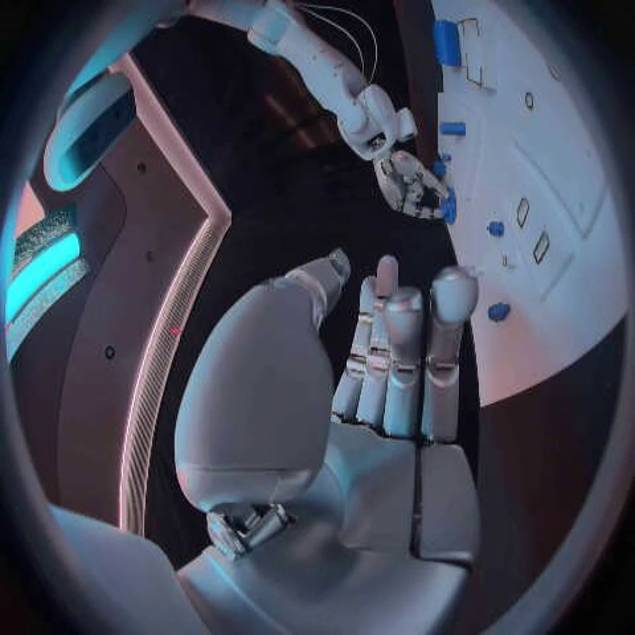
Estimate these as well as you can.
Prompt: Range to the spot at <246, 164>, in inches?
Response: 45.5in

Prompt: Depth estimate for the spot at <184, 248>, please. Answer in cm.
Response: 120.8cm

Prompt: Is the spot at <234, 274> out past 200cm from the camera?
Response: no

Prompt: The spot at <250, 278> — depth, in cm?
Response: 100.0cm

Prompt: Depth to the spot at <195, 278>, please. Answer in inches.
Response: 51.2in

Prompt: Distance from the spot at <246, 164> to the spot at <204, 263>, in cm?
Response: 76.8cm

